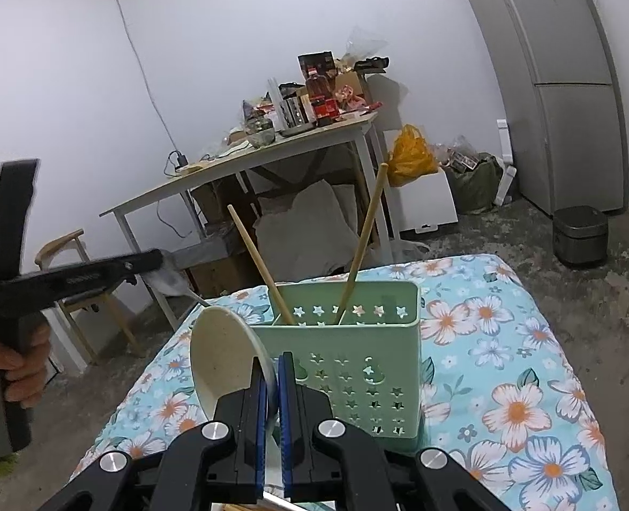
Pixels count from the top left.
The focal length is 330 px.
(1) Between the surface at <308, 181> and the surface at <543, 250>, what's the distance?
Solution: about 1382 mm
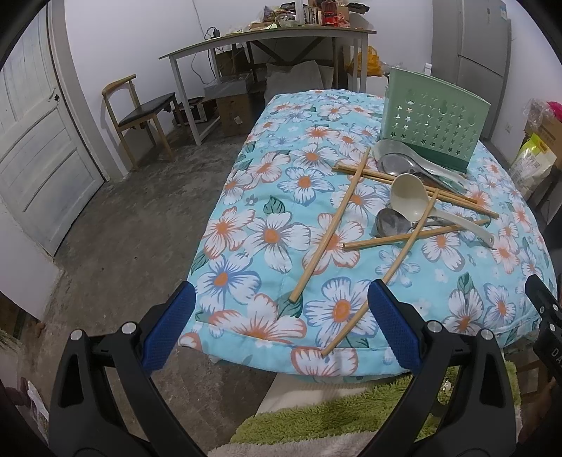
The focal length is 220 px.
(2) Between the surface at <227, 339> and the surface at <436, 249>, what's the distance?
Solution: about 225 mm
